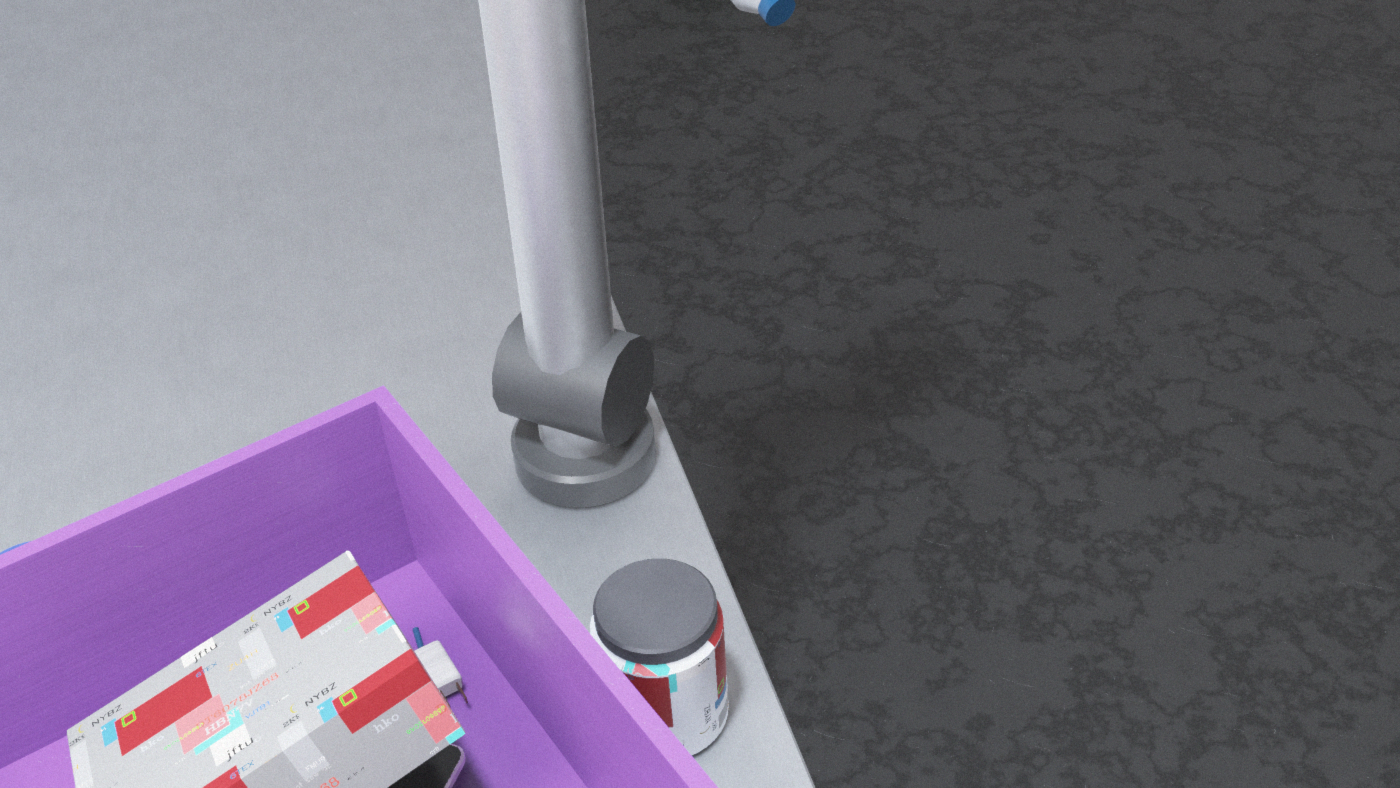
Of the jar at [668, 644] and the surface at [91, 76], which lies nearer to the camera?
the jar at [668, 644]
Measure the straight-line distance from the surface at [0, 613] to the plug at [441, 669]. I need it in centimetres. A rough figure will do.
29 centimeters
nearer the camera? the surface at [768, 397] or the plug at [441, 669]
the plug at [441, 669]
